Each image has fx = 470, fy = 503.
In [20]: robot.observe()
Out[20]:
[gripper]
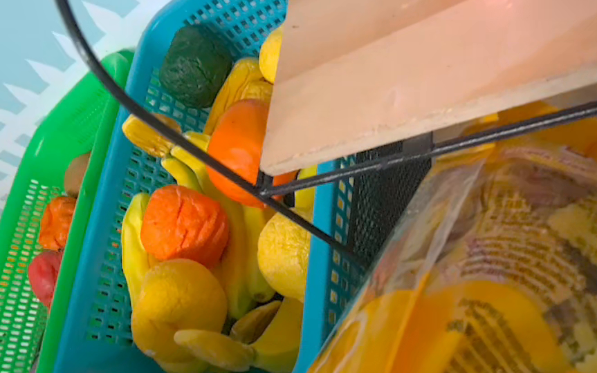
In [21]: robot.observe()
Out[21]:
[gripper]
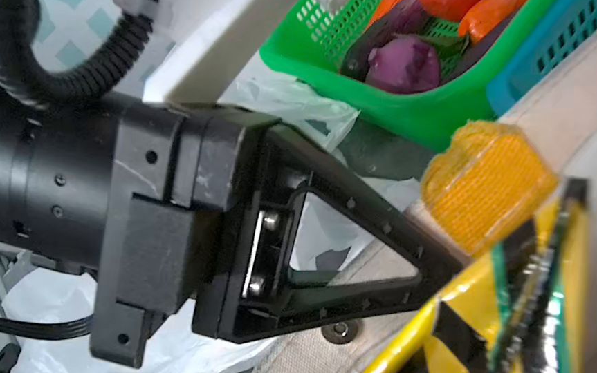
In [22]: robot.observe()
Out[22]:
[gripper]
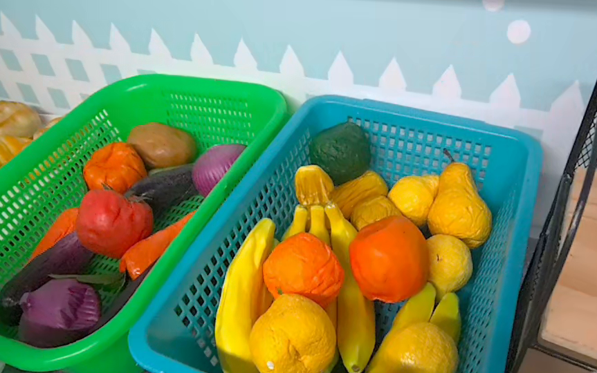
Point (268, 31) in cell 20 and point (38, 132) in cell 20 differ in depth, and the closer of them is point (268, 31) in cell 20.
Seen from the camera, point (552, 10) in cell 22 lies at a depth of 41 centimetres.
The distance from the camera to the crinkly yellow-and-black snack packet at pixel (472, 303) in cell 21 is 10 centimetres.
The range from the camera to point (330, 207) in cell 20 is 23 centimetres.
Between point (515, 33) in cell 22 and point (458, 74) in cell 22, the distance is 6 centimetres.
